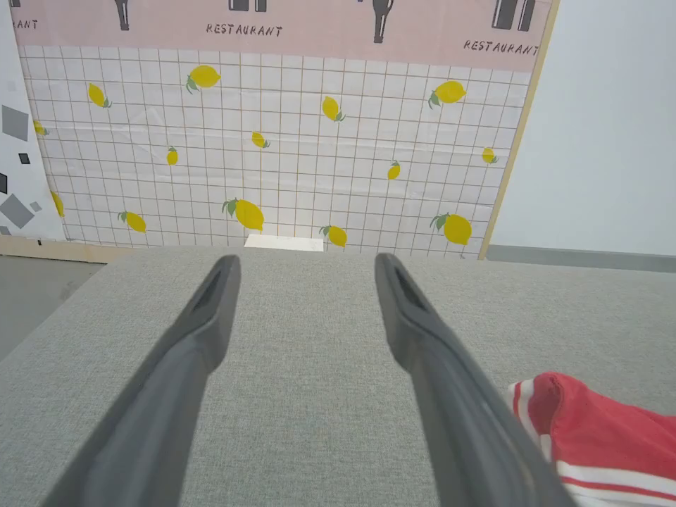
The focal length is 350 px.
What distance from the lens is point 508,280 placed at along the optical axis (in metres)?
0.451

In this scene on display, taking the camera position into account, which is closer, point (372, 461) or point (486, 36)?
point (372, 461)

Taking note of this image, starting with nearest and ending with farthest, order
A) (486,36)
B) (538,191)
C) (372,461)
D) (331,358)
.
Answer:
(372,461) → (331,358) → (486,36) → (538,191)

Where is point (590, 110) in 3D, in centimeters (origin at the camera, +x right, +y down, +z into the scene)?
(73.7, -42.1, 106.2)

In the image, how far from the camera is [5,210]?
0.914m

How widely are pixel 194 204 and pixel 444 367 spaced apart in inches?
38.66

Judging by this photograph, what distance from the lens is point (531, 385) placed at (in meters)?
0.247

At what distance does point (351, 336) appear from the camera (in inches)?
12.46

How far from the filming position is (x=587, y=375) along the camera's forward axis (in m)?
0.308

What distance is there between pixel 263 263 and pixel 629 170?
4.191ft

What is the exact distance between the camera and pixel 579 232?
1.256 m

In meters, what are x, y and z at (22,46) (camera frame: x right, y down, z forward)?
(-0.772, -0.512, 0.706)

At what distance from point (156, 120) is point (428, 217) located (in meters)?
0.778

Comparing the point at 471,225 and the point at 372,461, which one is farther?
the point at 471,225

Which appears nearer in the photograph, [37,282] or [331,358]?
[331,358]

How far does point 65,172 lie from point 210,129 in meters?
0.455

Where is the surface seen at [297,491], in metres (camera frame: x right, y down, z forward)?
(-0.024, 0.140, 0.203)

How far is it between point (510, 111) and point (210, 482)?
975 millimetres

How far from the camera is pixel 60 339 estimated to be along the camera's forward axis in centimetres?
29.2

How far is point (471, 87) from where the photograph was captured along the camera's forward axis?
847 millimetres

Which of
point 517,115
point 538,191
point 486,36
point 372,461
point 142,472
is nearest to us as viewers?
point 142,472

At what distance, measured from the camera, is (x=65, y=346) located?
0.283m

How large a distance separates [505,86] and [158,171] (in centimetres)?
91.0
